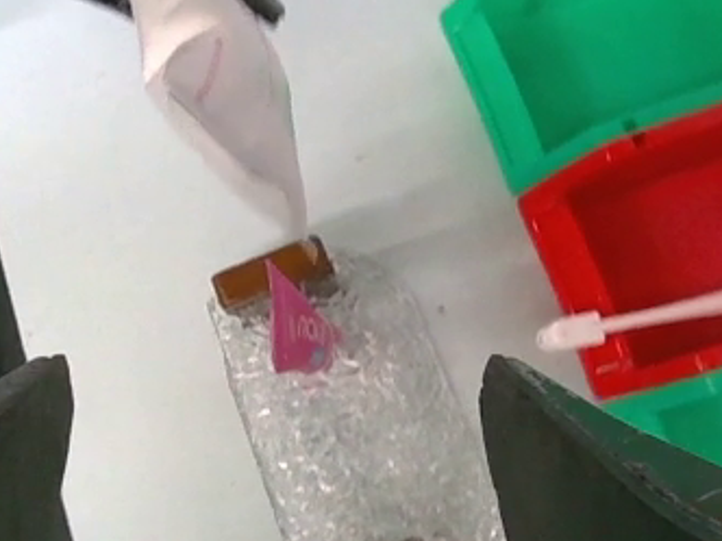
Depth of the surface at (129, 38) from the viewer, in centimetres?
~54.8 centimetres
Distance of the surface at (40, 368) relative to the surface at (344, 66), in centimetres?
~43.3 centimetres
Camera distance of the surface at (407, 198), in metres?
~0.518 metres
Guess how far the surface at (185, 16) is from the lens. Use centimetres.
~18.1 centimetres
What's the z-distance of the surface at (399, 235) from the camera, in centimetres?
~51.4 centimetres
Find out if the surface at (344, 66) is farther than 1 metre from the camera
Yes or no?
No
